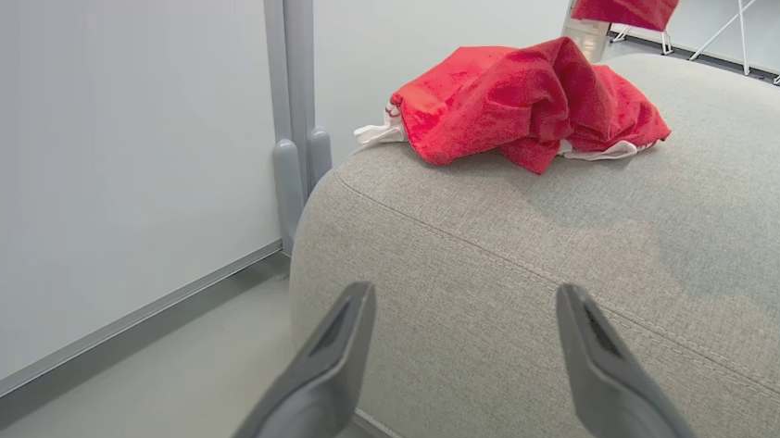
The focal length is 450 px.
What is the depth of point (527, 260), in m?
0.316
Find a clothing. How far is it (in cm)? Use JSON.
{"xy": [511, 99], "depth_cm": 33.5}
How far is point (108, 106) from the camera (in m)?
0.439
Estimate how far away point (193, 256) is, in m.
0.599
